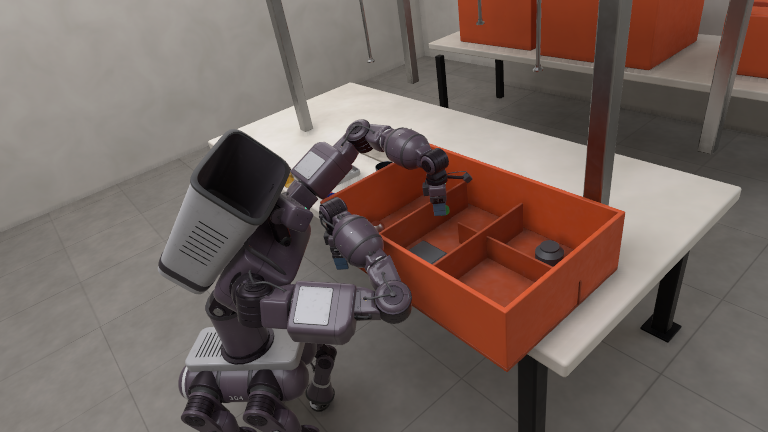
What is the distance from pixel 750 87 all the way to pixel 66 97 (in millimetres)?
4833

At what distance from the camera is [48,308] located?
316.8 cm

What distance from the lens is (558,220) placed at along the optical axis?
63.80 inches

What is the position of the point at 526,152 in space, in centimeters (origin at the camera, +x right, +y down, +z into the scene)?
(65.2, -29.1, 225.2)

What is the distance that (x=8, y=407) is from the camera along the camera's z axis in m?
2.523

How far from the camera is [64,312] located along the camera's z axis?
122.35 inches

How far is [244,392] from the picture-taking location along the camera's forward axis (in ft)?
5.689

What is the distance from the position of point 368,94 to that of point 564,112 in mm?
2080

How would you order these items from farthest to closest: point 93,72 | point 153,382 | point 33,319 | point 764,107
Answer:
point 93,72 > point 764,107 > point 33,319 > point 153,382

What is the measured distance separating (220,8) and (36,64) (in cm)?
161.2

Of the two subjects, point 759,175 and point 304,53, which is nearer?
point 759,175

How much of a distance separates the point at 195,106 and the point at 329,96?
2.134 metres

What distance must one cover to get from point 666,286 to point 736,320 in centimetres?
46.8

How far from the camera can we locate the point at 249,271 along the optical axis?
137.6 centimetres

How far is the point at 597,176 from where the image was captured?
4.732 feet

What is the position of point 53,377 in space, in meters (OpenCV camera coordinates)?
(-1.780, 0.870, 2.651)

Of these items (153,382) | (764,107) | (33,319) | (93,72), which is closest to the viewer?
(153,382)

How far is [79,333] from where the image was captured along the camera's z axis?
291.8 centimetres

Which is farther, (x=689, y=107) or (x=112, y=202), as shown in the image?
(x=112, y=202)

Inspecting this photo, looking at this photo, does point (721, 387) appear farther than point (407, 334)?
No

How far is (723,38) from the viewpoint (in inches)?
69.96

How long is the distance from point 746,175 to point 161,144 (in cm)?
477.2

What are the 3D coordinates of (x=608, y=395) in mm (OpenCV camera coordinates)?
(942, 753, 2065)
